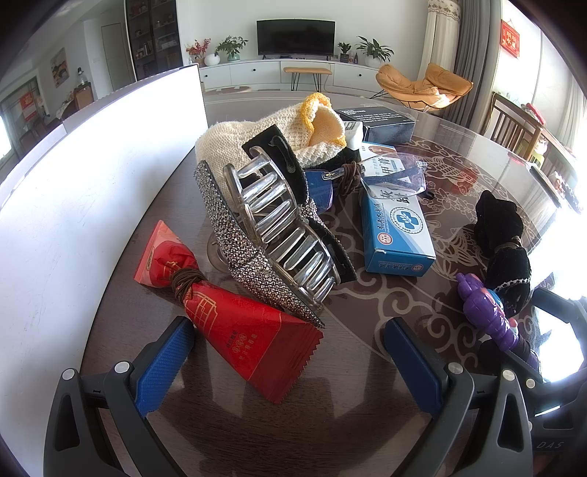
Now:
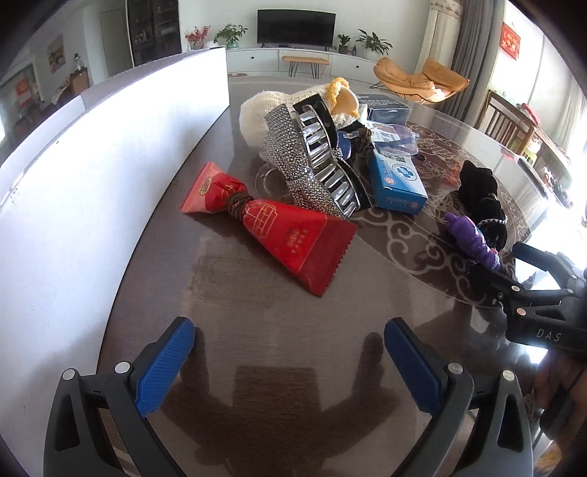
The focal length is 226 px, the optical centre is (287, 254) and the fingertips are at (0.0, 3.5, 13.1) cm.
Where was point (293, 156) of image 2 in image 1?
[228, 238]
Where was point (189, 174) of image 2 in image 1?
[150, 226]
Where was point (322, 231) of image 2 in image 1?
[276, 337]
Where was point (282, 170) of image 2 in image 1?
[223, 252]
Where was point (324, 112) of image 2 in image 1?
[285, 152]
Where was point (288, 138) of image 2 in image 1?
[218, 212]
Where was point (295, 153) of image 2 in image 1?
[229, 234]
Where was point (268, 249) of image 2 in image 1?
[215, 348]
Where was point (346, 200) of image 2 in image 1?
[320, 278]
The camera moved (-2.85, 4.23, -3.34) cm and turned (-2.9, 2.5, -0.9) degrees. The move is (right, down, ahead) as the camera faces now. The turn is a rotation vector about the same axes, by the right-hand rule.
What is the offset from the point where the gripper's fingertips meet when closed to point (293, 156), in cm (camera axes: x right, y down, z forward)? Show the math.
In image 1: (228, 238)
Lens distortion: small
Without the rotation = (228, 238) rotated by (2.9, -2.5, 0.9) degrees = (217, 225)
Parallax in x = 217 - 293 = -76 px
Pixels from centre = 217 - 287 = -70 px
Depth = (focal length * move right - pixels from centre * move ahead) / parallax = (226 * (-2.85) - (-70) * (-3.34)) / (-76) = (-644.1 - 233.8) / (-76) = -877.9 / (-76) = 11.6 cm
Right of the camera ≈ 0.3 cm
Down from the camera ≈ -5.4 cm
From the fingertips = (right, down, depth) - fingertips = (0.3, -5.4, 11.6) - (0.0, 3.5, 13.1) = (0.3, -8.9, -1.5) cm
Would closing now pinch that exact spot? no
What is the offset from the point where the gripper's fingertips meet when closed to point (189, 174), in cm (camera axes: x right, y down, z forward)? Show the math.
In image 1: (150, 226)
Lens distortion: too large to triangulate
Depth by eye ≈ 18.7 cm
Right of the camera ≈ -9.1 cm
Down from the camera ≈ -7.5 cm
From the fingertips = (right, down, depth) - fingertips = (-9.1, -7.5, 18.7) - (0.0, 3.5, 13.1) = (-9.1, -11.0, 5.6) cm
Would closing now pinch that exact spot? no
